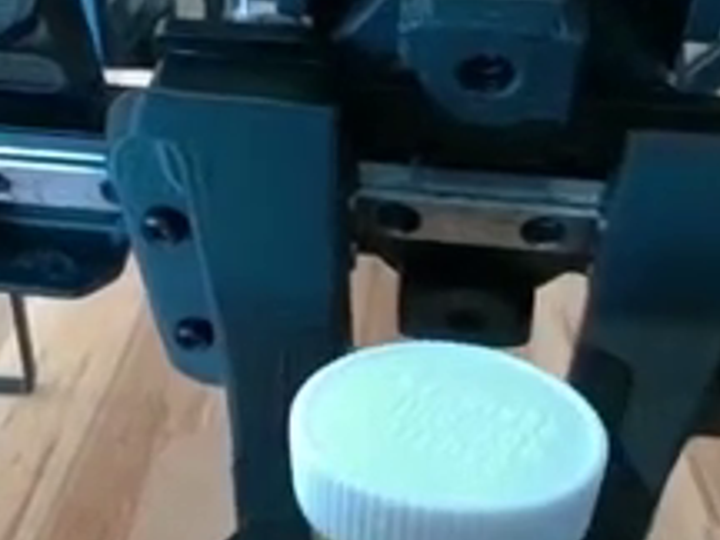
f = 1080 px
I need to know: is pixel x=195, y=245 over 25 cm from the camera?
nope

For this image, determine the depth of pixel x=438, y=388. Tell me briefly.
10.0 cm from the camera.

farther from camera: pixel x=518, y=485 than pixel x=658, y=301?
nope

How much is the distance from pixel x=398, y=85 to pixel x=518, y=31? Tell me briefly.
Around 1.9 cm.

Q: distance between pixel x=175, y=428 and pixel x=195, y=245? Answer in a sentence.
I'd say 33.5 cm.

